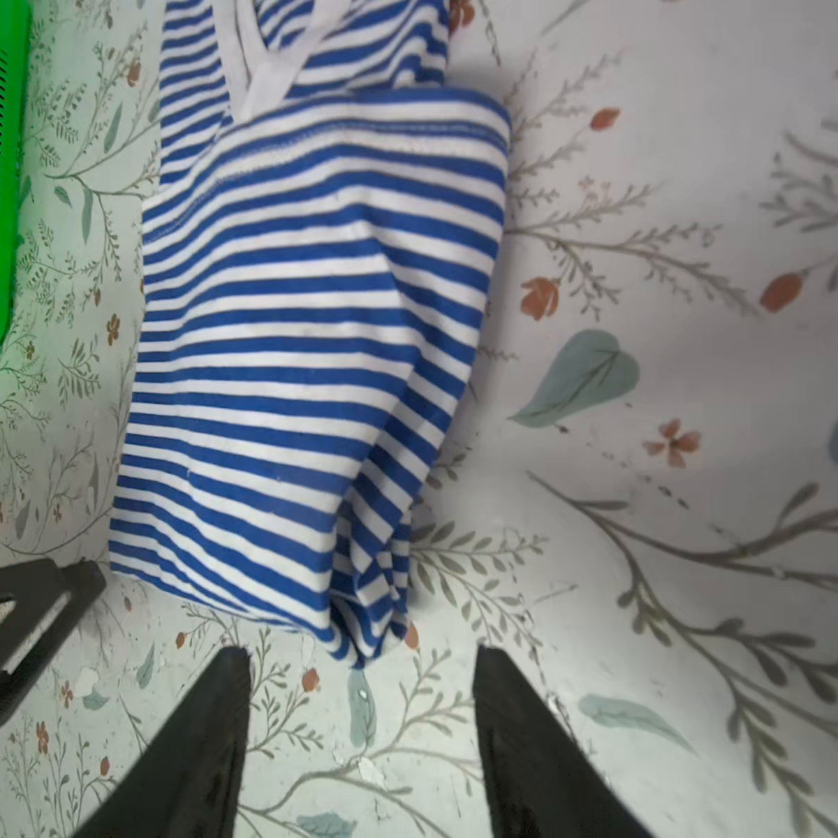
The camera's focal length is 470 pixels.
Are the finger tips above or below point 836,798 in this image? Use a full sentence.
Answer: In the image, the finger tips are above point 836,798.
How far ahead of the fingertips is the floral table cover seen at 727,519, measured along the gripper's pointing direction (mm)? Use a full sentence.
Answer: To be level with the floral table cover seen at 727,519, the gripper must still advance 22 mm.
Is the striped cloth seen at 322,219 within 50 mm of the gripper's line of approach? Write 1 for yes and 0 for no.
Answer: 0
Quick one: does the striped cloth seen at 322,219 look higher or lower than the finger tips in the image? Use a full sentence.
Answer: The striped cloth seen at 322,219 is higher in the image.
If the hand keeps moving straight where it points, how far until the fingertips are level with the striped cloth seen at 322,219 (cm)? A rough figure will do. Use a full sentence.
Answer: The forward distance from the fingertips along the gripper's axis to the striped cloth seen at 322,219 is 10 cm.
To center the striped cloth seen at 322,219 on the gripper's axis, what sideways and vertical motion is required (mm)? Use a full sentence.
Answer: It's 11 mm left and 70 mm up in the gripper's frame.
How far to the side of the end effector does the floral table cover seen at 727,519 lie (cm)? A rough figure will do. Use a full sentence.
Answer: The side offset from the fingertips to the floral table cover seen at 727,519 works out to 8 cm right.
